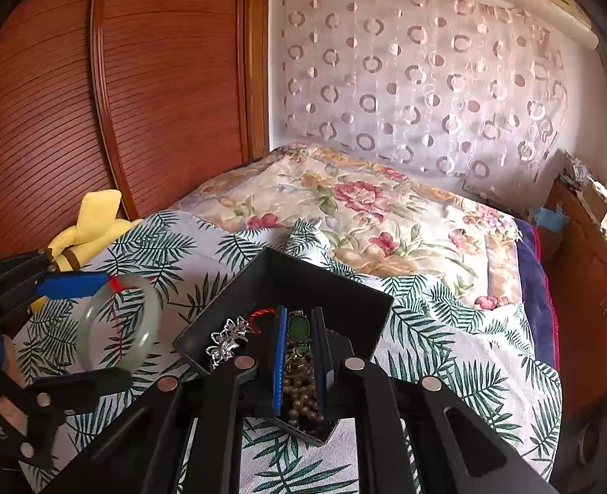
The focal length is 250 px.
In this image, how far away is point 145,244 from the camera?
0.322m

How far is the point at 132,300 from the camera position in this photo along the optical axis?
245 millimetres

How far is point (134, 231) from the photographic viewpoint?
13.54 inches

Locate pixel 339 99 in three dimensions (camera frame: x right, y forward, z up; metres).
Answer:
(0.288, 1.697, 1.154)

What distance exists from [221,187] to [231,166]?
33.8 centimetres

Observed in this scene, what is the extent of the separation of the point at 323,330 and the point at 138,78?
96.0 centimetres

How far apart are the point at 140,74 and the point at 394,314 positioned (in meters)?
0.987

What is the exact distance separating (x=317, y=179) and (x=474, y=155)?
4.219 ft

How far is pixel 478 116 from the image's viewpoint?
124.0 centimetres

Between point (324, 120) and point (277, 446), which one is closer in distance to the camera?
point (277, 446)

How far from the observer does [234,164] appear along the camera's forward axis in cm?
121.7

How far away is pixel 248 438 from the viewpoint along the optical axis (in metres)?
0.150

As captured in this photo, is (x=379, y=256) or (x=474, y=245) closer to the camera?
(x=379, y=256)

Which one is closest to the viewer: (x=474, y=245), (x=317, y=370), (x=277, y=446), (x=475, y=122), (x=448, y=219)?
(x=317, y=370)

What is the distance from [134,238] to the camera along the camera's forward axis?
0.332m

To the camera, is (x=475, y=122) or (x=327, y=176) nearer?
(x=327, y=176)

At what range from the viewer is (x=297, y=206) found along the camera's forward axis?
90.7 cm

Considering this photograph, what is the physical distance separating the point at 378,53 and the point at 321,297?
1888 millimetres

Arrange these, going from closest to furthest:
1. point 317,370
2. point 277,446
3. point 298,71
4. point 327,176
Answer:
point 317,370 < point 277,446 < point 327,176 < point 298,71

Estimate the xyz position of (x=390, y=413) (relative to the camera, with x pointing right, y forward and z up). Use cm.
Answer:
(2.4, 5.4, -4.5)

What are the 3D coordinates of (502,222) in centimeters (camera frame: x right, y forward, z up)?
(95.4, 90.5, 12.6)

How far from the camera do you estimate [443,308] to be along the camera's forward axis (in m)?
0.509

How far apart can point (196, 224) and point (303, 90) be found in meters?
1.907
